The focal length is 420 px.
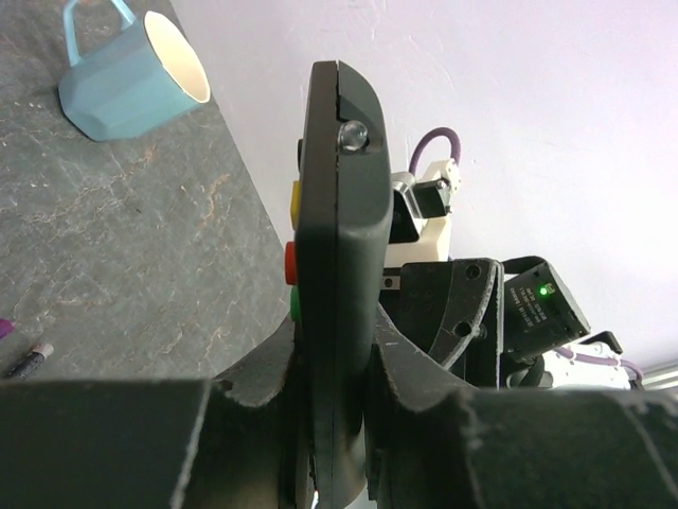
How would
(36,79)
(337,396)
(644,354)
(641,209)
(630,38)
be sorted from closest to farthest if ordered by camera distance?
(337,396), (36,79), (630,38), (641,209), (644,354)

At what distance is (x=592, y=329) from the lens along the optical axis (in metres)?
0.77

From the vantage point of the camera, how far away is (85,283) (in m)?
0.32

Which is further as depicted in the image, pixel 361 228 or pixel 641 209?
pixel 641 209

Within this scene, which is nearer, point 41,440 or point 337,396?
point 41,440

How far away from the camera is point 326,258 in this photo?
0.227 ft

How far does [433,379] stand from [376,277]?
0.02 m

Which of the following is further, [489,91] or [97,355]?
[489,91]

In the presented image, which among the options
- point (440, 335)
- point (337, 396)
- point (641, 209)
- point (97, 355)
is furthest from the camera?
point (641, 209)

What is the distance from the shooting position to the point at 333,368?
0.09m

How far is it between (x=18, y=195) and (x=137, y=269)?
0.363 feet

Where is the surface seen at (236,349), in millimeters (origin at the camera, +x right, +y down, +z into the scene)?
(-128, 110, 486)

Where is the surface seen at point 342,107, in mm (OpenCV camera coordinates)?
(-1, -31, 86)

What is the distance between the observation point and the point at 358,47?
0.70m

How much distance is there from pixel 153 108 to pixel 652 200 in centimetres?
77.2

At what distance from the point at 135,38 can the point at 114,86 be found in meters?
0.04

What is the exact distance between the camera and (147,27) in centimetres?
34.6

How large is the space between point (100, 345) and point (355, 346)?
0.987ft

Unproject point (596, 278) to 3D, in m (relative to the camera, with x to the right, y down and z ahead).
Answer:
(0.454, 0.041, 0.744)

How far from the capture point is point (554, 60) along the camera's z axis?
26.24 inches

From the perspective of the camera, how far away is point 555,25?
654 millimetres

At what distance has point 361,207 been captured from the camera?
0.229ft

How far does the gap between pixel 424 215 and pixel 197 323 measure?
28.3 centimetres
